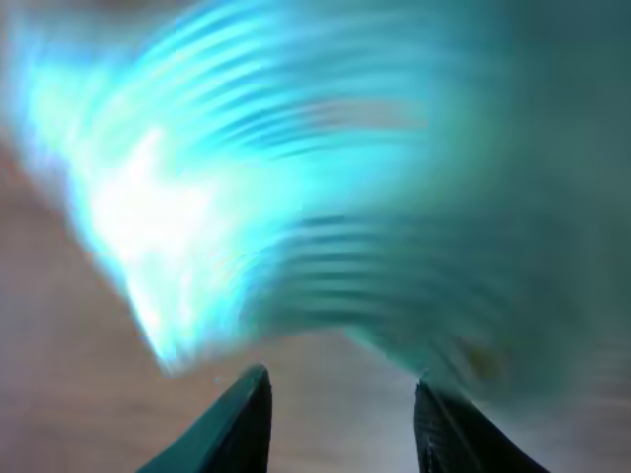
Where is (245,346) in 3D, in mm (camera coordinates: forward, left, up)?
(131, 21, -33)

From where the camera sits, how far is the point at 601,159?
0.073m

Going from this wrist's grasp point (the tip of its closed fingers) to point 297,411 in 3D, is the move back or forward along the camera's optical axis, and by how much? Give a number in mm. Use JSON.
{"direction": "forward", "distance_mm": 44}

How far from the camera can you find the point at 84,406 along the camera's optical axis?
189 millimetres

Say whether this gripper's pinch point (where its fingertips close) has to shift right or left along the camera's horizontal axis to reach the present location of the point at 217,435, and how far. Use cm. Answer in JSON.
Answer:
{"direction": "left", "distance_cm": 2.0}

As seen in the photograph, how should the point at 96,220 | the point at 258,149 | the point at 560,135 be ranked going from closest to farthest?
the point at 560,135
the point at 258,149
the point at 96,220

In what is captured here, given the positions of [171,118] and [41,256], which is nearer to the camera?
[171,118]

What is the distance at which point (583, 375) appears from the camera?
0.312 ft

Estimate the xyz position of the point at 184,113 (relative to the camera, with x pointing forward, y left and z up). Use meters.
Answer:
(0.097, 0.029, 0.028)

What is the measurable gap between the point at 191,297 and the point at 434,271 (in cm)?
7.2

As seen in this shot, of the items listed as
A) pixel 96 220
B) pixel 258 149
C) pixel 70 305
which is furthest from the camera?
pixel 70 305

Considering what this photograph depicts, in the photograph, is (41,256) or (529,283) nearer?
(529,283)

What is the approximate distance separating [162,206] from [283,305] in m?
0.041

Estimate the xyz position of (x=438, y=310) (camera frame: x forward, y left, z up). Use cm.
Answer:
(10.0, -2.9, -1.8)

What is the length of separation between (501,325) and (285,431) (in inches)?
3.41

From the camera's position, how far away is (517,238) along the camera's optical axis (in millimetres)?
85

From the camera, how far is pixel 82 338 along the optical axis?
16.2cm

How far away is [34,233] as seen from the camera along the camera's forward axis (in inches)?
5.56

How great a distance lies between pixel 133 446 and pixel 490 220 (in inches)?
7.24

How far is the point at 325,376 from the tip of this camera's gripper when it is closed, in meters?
0.032

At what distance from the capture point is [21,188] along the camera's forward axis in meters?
0.132

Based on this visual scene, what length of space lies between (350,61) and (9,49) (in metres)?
0.087

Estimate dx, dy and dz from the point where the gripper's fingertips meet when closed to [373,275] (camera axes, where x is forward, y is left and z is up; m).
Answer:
(0.007, -0.009, 0.025)

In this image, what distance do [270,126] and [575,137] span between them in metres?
0.059

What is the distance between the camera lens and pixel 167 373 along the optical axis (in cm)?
15.4

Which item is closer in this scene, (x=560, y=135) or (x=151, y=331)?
(x=560, y=135)

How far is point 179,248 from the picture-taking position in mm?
120
